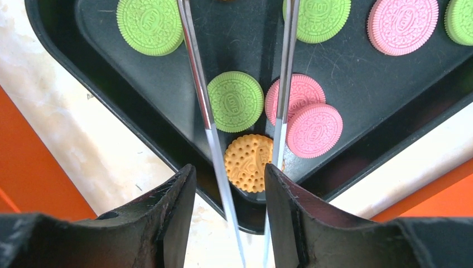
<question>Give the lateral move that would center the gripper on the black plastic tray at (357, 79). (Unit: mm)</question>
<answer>95 mm to the right</answer>
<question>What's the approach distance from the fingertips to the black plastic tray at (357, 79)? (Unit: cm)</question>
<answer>7 cm</answer>
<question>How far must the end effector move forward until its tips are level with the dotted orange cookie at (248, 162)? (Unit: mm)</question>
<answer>25 mm</answer>
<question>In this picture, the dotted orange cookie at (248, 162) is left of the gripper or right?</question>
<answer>Right</answer>
